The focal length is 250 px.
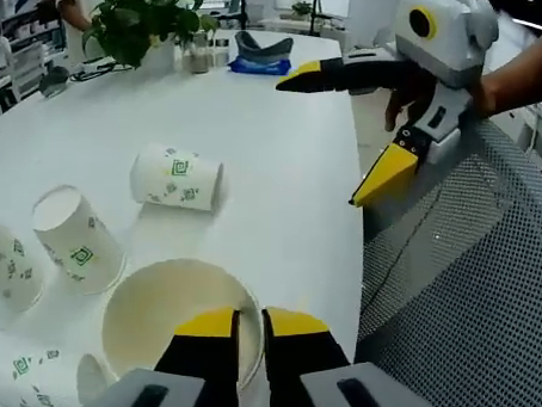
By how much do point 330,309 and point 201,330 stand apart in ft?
0.481

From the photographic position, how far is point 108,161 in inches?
12.77

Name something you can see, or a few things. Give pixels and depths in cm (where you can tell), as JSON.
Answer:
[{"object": "small cup", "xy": [4, 257]}, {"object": "open-mouthed cup", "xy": [173, 314], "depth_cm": 12.2}, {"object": "potted plant", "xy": [142, 22], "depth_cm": 45.6}, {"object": "white table", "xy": [253, 131], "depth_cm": 40.4}]

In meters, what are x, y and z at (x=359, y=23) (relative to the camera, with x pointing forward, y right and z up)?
(4.054, 1.974, 3.698)

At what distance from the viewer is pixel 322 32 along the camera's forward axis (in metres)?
2.581

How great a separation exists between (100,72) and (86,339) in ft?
3.154

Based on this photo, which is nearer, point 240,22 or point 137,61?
point 137,61

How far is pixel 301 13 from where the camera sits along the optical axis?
327.1 cm

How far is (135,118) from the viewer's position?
425 millimetres

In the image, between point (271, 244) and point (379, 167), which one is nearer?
point (379, 167)

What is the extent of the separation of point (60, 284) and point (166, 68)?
0.687 meters

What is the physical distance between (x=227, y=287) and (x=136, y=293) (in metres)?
0.047

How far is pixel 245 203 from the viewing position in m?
0.285

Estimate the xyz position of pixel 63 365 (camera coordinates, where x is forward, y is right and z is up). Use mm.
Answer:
(92, -125, -106)

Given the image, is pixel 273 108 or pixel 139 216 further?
pixel 273 108

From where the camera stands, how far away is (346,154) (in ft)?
1.234

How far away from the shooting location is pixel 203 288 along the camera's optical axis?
124 millimetres

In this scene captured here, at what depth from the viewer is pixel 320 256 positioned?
0.242 metres
